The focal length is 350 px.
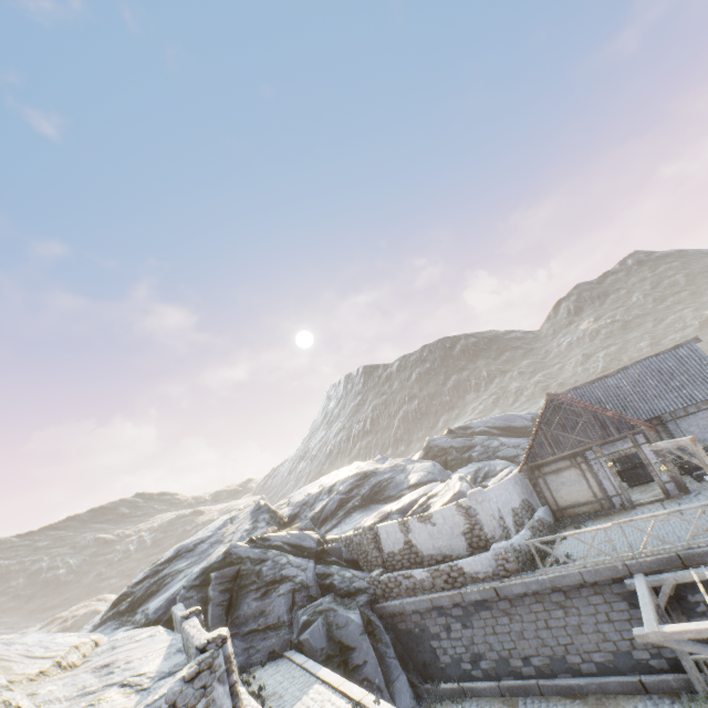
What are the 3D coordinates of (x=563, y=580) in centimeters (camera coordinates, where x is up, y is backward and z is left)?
(-792, -1239, -734)

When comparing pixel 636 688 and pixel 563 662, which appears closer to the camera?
pixel 636 688

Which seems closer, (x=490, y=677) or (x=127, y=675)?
(x=127, y=675)

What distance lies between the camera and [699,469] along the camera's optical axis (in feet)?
56.9

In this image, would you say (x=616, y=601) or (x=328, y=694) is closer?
(x=328, y=694)

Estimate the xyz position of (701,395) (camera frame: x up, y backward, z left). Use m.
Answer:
(-2.18, -18.61, -18.29)

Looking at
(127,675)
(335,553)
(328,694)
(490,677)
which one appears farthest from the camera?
(335,553)

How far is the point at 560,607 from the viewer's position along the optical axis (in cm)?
1245

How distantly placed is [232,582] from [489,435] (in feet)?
95.1

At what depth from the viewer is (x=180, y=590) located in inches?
735

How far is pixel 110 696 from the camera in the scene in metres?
10.2

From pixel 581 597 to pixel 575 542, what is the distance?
3.00 meters

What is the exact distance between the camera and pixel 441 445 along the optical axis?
1484 inches

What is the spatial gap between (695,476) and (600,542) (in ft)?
21.6

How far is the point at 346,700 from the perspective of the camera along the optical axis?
32.3 ft

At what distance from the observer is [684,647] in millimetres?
8148

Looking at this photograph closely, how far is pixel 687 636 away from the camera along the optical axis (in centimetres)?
810

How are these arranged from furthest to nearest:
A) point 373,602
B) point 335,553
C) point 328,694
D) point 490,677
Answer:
point 335,553
point 373,602
point 490,677
point 328,694

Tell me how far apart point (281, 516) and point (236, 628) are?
11886mm

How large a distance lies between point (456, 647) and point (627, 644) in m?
5.98

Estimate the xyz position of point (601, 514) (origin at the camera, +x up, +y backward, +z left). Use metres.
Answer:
(-7.64, -16.81, -11.74)

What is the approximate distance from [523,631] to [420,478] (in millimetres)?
16506

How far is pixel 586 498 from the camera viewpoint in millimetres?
17219
